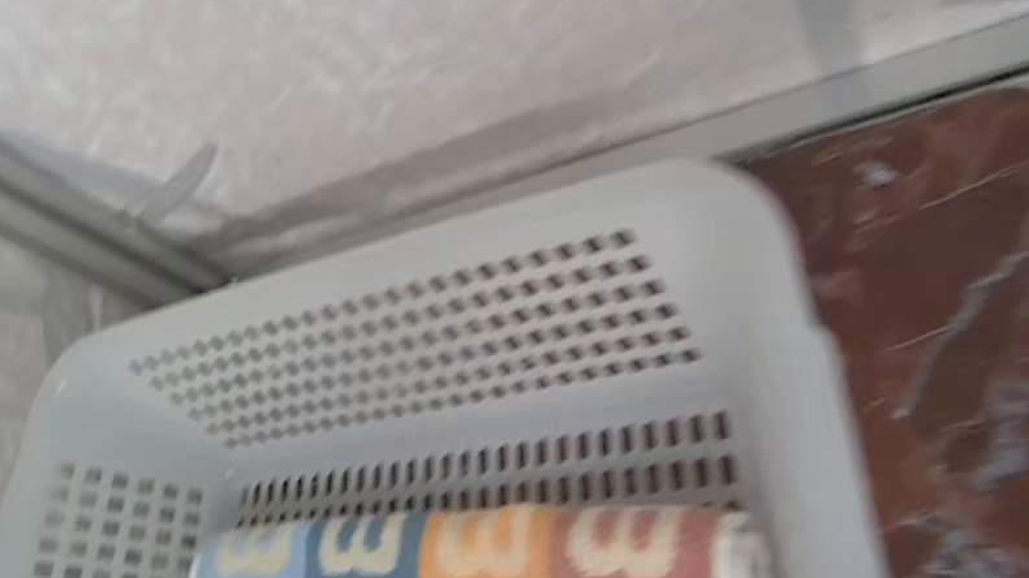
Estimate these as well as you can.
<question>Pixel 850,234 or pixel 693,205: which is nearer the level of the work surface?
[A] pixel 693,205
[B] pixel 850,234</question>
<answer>B</answer>
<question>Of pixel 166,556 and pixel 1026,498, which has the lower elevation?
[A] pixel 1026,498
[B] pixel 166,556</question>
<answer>A</answer>
